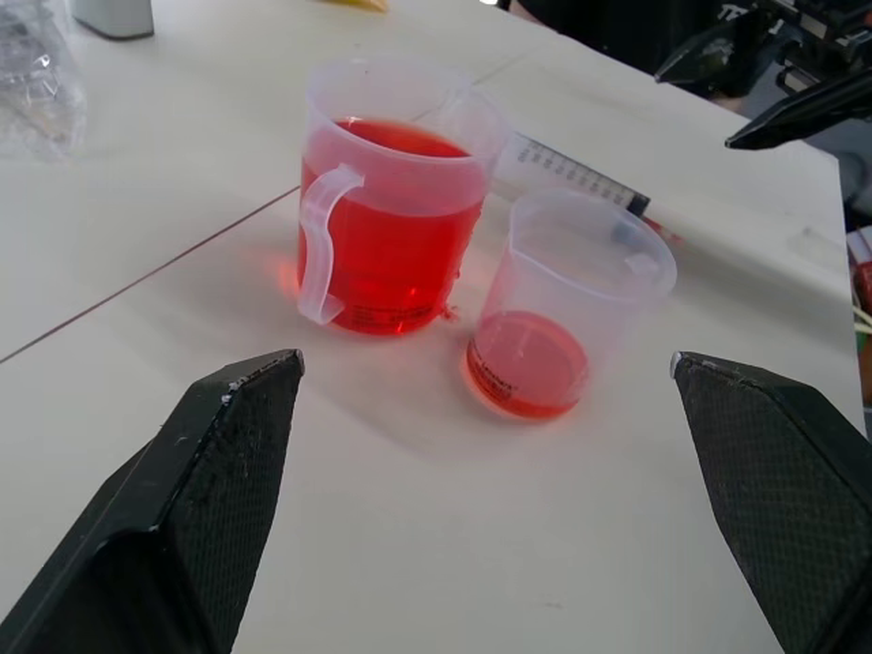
The red liquid @ 527,364 has a width of 56 mm.
